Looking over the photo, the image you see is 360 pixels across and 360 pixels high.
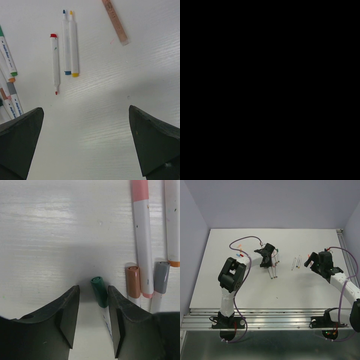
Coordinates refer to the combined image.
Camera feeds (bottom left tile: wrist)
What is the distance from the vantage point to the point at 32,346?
2.13 inches

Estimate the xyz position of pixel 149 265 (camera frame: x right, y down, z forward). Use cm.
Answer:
(5.6, -0.4, 13.3)

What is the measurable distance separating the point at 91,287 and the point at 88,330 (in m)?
0.056

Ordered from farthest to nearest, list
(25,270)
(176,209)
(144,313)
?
(25,270) > (176,209) > (144,313)

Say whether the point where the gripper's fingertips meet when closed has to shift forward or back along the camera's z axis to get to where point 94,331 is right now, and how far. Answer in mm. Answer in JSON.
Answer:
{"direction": "forward", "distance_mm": 19}

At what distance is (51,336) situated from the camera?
0.065 meters

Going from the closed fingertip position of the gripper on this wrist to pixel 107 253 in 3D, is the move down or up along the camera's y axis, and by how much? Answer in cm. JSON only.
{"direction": "up", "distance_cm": 3.4}

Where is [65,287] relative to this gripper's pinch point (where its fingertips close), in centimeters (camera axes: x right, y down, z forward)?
(-2.8, -0.1, 0.0)

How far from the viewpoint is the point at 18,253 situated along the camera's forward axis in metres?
0.138

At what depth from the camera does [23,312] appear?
0.160m

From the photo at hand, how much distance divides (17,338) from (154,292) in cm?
13.5

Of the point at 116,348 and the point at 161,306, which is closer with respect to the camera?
the point at 116,348

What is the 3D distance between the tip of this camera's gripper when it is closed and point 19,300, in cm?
7.7

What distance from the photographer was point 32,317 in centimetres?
7.1

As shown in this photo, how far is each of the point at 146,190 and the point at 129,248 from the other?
0.160ft

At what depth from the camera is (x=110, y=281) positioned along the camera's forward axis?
147mm

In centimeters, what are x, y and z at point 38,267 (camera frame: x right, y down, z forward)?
(-4.9, -0.2, 14.2)

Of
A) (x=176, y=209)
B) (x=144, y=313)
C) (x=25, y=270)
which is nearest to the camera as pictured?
(x=144, y=313)

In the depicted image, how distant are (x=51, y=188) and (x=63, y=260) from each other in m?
0.060

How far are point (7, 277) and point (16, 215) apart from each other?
59 mm

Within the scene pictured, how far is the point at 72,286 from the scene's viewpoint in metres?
0.140

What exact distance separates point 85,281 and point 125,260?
0.045m

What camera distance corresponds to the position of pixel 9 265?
0.464ft

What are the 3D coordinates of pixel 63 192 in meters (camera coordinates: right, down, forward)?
(-0.022, -0.063, 0.120)

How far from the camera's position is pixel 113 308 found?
0.097m

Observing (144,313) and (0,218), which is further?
(0,218)

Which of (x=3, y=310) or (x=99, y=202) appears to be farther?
(x=3, y=310)
